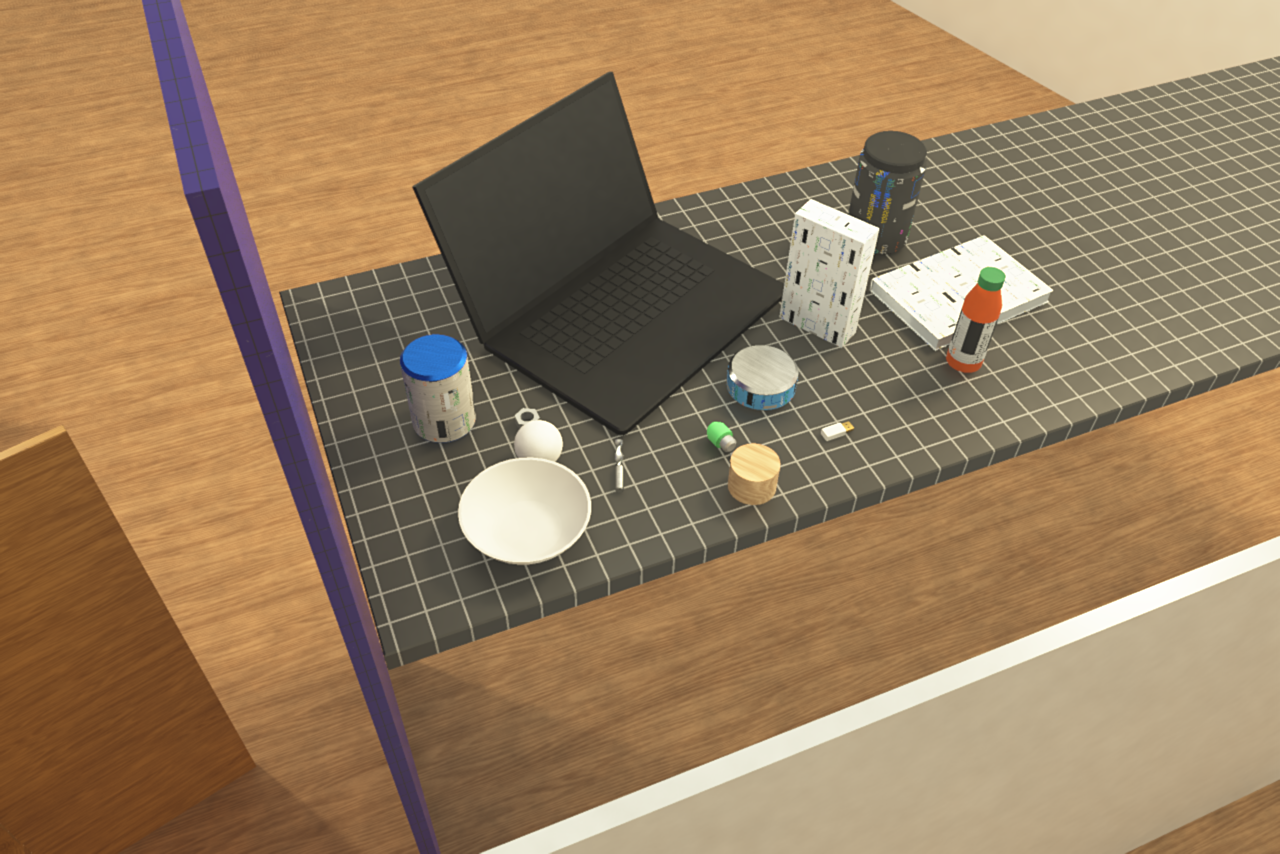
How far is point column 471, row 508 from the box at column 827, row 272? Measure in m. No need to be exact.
0.5
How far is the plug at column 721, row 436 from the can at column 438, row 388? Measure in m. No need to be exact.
0.3
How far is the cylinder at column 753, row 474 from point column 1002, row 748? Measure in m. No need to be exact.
0.4
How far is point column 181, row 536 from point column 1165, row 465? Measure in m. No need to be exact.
2.2
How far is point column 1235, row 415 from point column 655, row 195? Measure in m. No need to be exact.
1.6
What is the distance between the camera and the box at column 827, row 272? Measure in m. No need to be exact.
1.3
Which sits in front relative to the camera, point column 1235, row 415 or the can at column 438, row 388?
can at column 438, row 388
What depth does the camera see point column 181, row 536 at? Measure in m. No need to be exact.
2.3
